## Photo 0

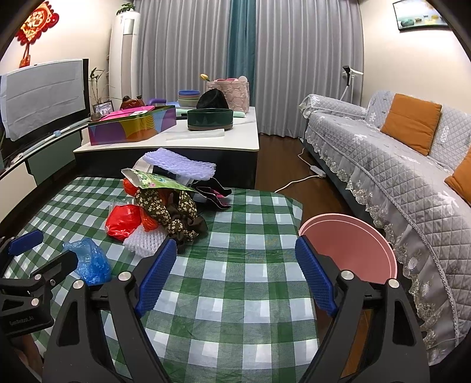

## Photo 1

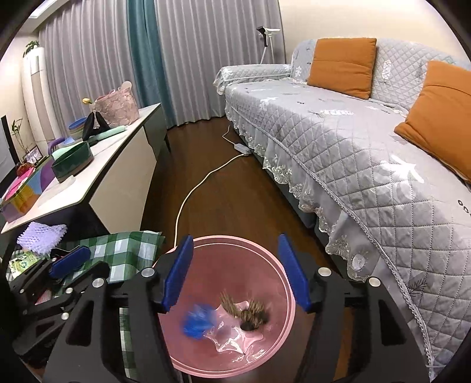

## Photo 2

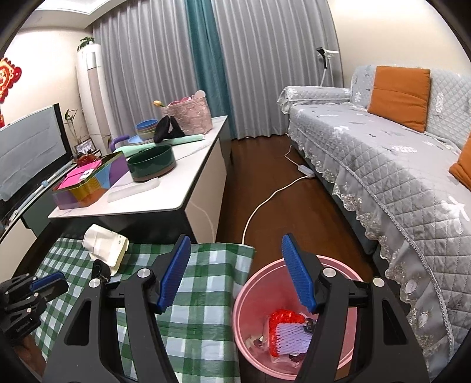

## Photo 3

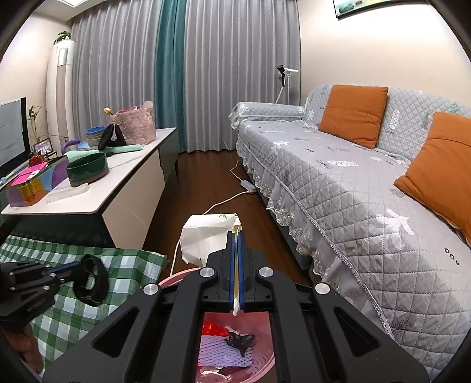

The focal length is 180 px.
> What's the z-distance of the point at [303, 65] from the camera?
1.7m.
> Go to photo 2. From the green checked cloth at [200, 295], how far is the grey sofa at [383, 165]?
0.6m.
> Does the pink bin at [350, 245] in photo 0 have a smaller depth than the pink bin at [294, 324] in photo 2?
No.
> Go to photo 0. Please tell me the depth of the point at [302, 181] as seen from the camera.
1.2m.
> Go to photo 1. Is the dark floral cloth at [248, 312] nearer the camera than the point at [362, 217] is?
No.
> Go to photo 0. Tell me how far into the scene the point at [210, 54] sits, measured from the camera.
1.7m.
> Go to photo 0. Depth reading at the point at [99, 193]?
0.4m.
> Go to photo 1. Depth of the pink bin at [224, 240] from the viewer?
0.3m.
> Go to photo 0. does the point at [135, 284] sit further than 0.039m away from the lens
Yes.
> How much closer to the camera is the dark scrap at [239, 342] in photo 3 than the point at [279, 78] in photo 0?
1.5m.
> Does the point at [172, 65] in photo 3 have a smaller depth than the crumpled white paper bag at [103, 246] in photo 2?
No.
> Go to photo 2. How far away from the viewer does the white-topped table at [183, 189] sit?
0.4m.
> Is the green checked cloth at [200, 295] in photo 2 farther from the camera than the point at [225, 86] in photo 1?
No.
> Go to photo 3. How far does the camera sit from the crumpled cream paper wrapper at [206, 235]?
0.2m.
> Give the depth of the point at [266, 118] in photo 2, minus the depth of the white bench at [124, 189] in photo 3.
1.6m.
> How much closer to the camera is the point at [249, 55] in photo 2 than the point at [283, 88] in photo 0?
0.3m.
